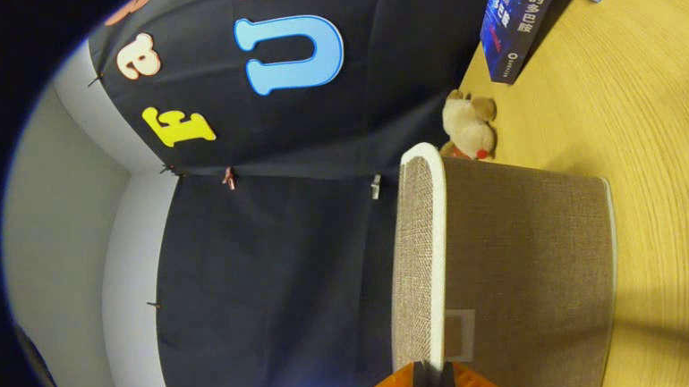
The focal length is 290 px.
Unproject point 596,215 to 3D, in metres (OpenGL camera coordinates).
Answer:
(0.192, -0.011, -0.167)

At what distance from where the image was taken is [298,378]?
0.92m

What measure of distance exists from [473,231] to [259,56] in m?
0.86

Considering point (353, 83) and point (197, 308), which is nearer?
point (353, 83)

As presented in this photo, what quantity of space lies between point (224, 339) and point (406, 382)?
4.181 feet

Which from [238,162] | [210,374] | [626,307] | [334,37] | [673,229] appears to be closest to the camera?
[673,229]

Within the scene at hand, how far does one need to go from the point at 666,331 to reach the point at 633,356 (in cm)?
4.3

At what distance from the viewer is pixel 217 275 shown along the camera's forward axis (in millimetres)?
1229

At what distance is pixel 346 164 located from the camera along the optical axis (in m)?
1.29

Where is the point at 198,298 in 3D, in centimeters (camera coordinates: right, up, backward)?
(-74.0, -50.3, -120.5)

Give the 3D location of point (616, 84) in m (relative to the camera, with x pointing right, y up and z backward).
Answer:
(0.222, 0.135, -0.163)

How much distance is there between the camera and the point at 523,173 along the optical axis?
0.17 m

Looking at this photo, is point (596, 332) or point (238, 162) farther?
point (238, 162)

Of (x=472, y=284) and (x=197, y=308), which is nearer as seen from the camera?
(x=472, y=284)

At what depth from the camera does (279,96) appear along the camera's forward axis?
946 mm

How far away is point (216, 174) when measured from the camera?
4.962 feet

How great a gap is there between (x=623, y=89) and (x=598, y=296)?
21.2cm

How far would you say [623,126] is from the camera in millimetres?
160

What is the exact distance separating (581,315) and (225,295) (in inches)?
51.60

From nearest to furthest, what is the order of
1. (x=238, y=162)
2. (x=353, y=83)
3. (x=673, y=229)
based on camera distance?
1. (x=673, y=229)
2. (x=353, y=83)
3. (x=238, y=162)

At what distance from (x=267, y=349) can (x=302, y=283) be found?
35.4 centimetres

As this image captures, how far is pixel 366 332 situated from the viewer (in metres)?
0.96

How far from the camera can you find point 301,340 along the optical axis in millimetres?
992
